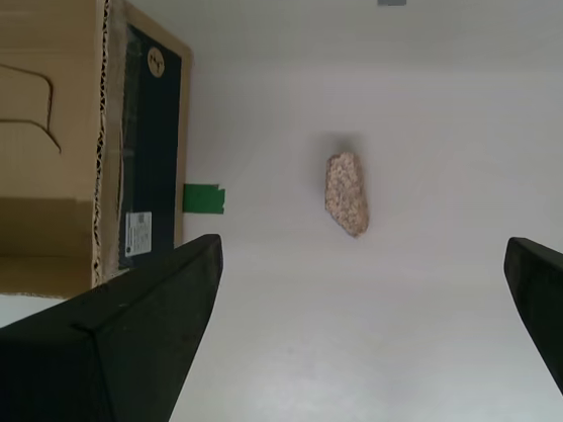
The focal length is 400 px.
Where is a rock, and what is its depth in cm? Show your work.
Location: (347, 203)
Opposite edges: (339, 154), (350, 234)
Size in pixels = sqrt((350 - 339)**2 + (234 - 154)**2) = 81 px
True size ~ 6.3 cm
Distance = focal length * true size / size in pixels = 400 * 6.3 / 81 = 31.1 cm
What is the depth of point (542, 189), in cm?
31.6
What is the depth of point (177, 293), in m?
0.082
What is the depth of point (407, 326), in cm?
32.8
